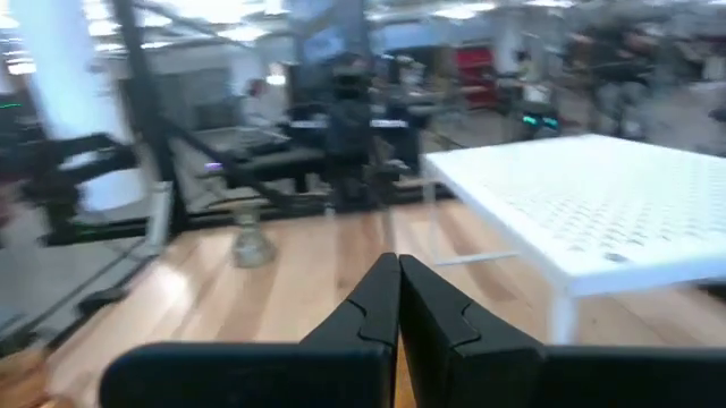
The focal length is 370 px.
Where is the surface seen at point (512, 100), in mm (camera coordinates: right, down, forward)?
(1591, -1139, 3983)

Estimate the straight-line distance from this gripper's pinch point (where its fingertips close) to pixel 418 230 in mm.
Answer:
530

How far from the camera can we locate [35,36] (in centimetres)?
176.4

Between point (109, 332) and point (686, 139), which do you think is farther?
point (686, 139)

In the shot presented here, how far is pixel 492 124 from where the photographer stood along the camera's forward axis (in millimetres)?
4024

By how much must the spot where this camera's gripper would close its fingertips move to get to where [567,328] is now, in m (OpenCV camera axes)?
(0.095, 0.045, 0.082)

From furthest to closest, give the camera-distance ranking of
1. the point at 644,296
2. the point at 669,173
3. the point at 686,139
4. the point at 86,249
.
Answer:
the point at 686,139 > the point at 86,249 > the point at 644,296 > the point at 669,173

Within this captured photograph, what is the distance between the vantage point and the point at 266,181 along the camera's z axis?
40.00 inches

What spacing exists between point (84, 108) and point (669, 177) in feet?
7.89

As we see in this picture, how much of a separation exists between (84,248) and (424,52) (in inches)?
151.27

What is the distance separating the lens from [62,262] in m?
0.62

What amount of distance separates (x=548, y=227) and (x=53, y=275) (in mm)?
702

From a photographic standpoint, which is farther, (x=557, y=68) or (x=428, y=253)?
(x=557, y=68)

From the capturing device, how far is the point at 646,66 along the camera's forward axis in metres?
3.63

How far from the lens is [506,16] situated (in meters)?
3.85

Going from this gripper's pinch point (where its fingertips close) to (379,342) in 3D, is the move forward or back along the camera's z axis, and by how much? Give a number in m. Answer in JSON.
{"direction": "back", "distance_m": 0.051}

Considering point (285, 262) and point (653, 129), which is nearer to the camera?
point (285, 262)

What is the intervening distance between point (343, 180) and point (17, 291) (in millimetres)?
532

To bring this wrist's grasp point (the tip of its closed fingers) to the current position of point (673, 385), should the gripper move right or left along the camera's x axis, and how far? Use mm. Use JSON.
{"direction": "right", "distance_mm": 20}

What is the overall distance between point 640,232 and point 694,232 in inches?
1.02

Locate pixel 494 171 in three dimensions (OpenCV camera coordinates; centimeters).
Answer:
(12.3, -3.3, 35.2)

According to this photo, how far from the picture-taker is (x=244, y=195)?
0.81 metres

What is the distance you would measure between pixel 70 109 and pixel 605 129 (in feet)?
14.59

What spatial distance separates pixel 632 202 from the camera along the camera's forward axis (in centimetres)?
24.6

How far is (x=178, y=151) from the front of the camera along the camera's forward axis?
71.9 cm

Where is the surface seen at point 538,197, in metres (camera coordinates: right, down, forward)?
(0.129, -0.006, 0.275)

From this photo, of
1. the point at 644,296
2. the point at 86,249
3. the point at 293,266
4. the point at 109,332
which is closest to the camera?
the point at 644,296
